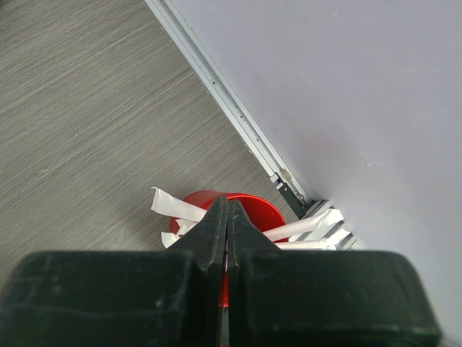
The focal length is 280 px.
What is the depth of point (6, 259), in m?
0.337
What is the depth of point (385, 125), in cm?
28.2
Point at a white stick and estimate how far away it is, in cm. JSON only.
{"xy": [190, 210], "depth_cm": 23.4}
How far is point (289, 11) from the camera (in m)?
0.283
